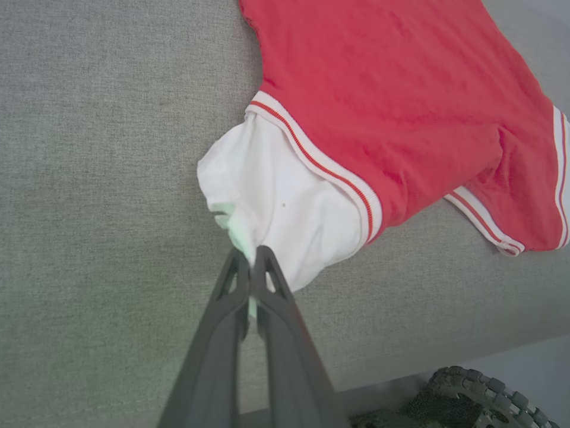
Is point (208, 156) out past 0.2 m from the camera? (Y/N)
N.
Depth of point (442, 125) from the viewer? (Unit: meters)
~0.245 m.
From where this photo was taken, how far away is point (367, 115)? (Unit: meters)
~0.225 m.
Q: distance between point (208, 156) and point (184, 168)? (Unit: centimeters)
~3.2 cm.
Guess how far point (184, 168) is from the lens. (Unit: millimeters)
~175 mm.
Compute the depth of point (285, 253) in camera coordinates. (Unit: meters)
~0.126 m.
